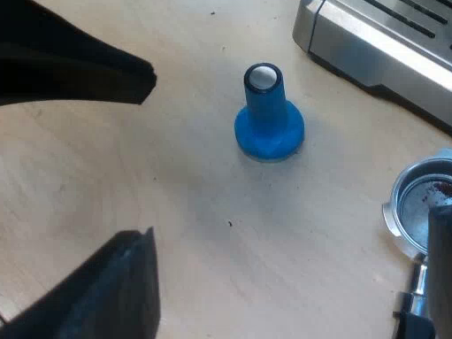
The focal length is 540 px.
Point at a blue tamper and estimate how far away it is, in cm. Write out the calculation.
Position in the image: (268, 122)
Endpoints: (239, 111), (300, 111)
Size in the image = 300 − 239 = 61 px
Physical size ≈ 4.4 cm
Depth = focal length × physical size / size in the image = 540 × 4.4 / 61 = 39.0 cm
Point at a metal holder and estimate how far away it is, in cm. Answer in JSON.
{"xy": [445, 197], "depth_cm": 31.9}
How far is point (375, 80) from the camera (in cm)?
38.6
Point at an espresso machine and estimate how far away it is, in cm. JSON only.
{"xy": [449, 29], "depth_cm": 36.9}
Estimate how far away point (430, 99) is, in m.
0.365
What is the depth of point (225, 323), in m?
0.333
